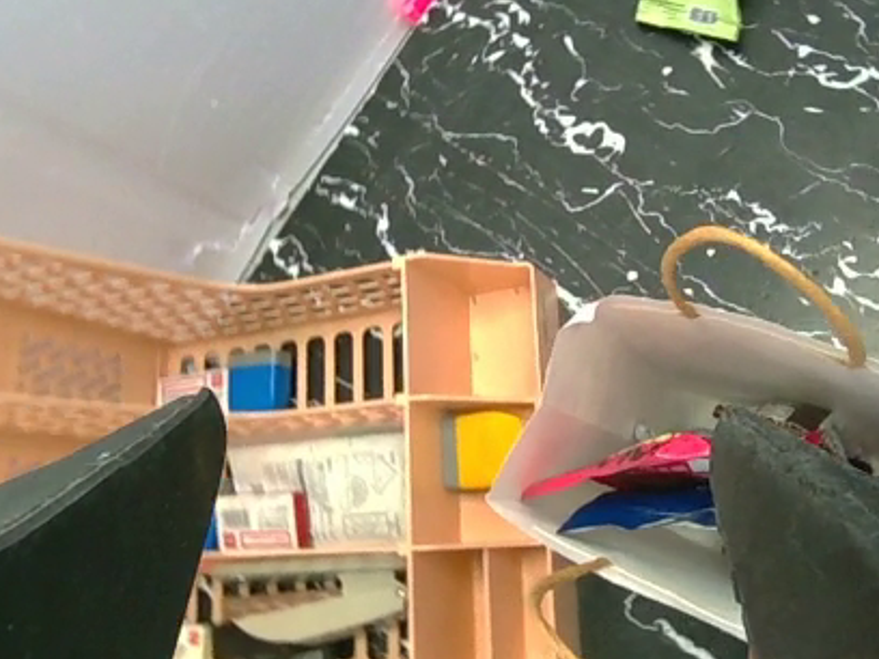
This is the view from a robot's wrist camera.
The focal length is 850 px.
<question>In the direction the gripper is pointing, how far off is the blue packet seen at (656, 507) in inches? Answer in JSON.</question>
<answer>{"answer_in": 2.5}</answer>
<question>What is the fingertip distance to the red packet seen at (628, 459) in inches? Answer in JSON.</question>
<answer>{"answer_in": 6.7}</answer>
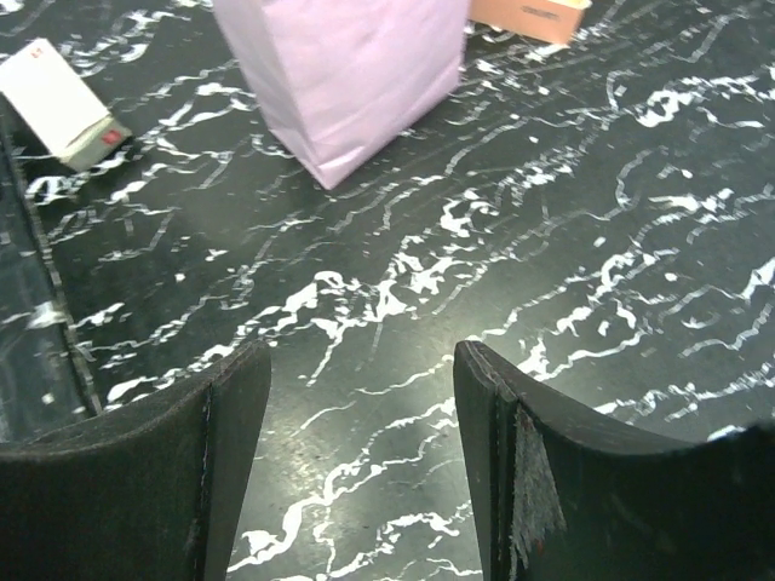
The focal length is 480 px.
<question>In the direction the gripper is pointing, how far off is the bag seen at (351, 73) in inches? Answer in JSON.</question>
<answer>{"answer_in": 7.9}</answer>
